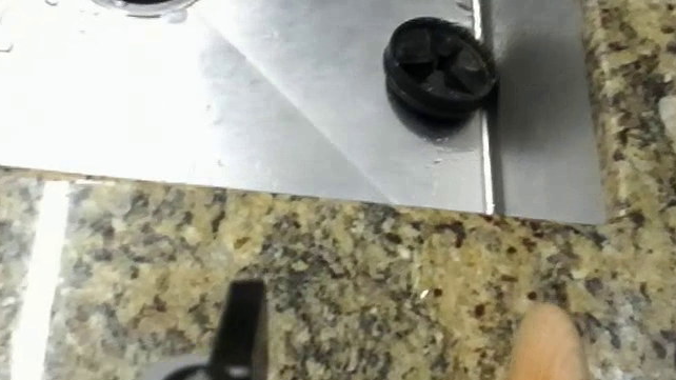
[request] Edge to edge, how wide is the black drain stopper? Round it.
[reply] about 9 cm
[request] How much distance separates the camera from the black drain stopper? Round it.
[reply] about 57 cm
